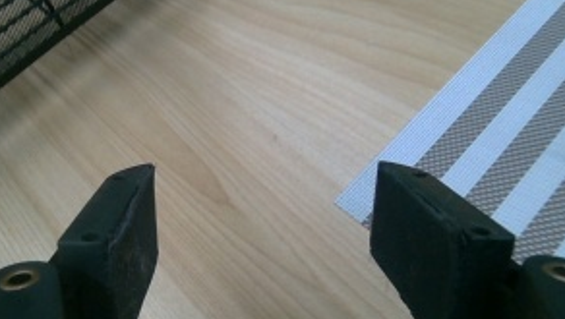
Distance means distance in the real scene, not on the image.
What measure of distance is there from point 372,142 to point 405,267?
0.11 metres

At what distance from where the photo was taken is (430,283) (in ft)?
0.26

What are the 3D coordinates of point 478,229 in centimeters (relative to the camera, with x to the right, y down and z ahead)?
(3.2, 1.2, 7.4)

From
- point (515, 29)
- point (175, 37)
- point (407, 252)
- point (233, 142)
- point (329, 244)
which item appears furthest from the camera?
point (175, 37)

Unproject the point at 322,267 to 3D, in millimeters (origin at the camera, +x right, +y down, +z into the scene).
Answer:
(15, 42, 164)

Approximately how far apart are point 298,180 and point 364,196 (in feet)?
0.09

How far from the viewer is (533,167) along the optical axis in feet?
0.59

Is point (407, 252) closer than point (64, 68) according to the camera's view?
Yes

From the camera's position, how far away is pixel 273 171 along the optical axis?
18.8 centimetres

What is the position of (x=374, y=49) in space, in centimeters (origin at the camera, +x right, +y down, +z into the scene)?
(4.6, -5.6, 22.0)

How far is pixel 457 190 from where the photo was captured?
17.6 centimetres

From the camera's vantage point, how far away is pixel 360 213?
0.17m

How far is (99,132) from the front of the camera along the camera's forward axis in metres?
0.21

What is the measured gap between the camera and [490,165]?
7.15 inches

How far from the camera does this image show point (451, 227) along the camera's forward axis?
75 mm

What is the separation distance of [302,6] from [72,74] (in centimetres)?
13.8

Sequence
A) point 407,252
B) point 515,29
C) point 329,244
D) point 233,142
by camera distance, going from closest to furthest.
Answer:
point 407,252 < point 329,244 < point 233,142 < point 515,29

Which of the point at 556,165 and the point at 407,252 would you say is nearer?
the point at 407,252

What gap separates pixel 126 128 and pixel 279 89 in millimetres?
80

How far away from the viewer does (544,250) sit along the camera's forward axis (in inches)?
6.38

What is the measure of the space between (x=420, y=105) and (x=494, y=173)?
4.2cm

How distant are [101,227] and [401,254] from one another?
0.197ft

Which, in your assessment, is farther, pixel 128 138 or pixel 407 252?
pixel 128 138
